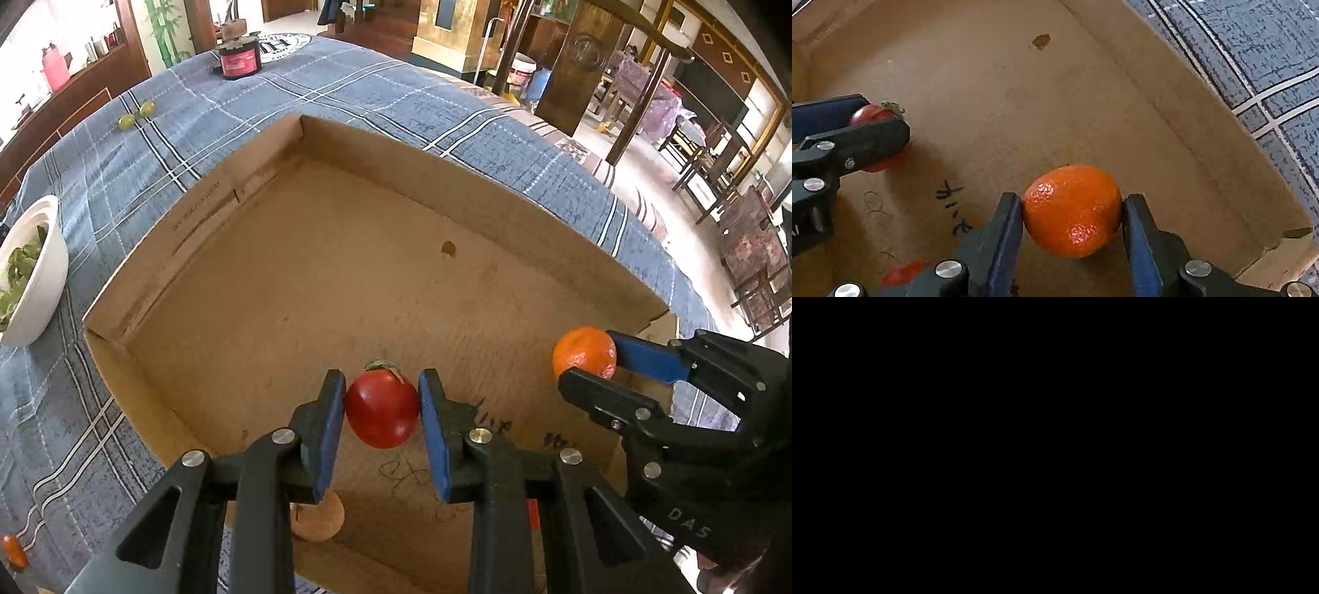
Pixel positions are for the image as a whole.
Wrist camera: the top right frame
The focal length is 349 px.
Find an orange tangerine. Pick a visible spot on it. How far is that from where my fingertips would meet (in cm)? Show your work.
Where the fingertips would meet: at (1071, 209), depth ≈ 12.9 cm
Orange tangerine: at (1072, 210), depth ≈ 11.0 cm
Forward = object depth - fingertip depth = 11.0 - 12.9 = -1.9 cm
Right of the fingertips ≈ 0.0 cm
Down from the fingertips ≈ -0.5 cm
Distance = √(forward² + right² + down²) = √((-1.9)² + 0.0² + (-0.5)²) = 2.0 cm
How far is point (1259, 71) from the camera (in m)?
0.155
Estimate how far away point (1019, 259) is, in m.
0.137
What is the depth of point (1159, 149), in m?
0.151
